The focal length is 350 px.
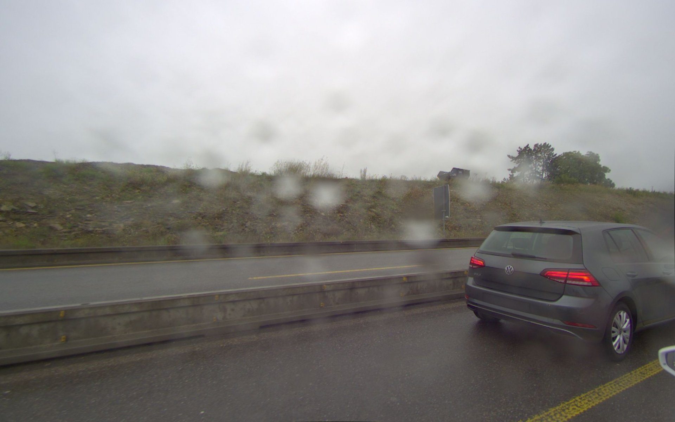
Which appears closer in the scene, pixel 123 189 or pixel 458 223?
pixel 123 189

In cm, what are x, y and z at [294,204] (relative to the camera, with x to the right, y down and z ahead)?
(-293, -54, 2227)

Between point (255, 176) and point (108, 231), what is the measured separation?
10.7 meters

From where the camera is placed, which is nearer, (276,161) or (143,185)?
(143,185)

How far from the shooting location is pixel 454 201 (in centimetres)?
3141

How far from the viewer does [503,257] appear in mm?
3762

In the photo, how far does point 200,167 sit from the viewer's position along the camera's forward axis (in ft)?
76.2

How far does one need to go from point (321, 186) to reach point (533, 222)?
20656mm

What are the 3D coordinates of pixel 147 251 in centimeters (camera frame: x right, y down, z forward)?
(-586, 113, 1056)

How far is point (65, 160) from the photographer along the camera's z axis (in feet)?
63.6

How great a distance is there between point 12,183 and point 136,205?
5.50 meters

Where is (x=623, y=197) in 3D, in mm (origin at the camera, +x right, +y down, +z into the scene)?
(41951, -2357, 51160)

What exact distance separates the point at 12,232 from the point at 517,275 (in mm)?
18547

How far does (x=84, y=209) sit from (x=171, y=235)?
14.8 feet

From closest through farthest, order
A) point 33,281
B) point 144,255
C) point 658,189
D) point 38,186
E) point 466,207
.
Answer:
1. point 33,281
2. point 144,255
3. point 38,186
4. point 466,207
5. point 658,189

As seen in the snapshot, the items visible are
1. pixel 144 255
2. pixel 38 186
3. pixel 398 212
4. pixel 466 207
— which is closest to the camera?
pixel 144 255

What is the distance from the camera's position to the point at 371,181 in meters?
30.5

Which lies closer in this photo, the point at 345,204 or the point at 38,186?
the point at 38,186

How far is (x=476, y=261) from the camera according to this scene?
152 inches

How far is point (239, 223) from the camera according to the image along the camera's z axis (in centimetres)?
1922

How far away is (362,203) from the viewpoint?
83.6ft

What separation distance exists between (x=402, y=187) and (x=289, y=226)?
14.5m

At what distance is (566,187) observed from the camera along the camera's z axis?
47.8 m
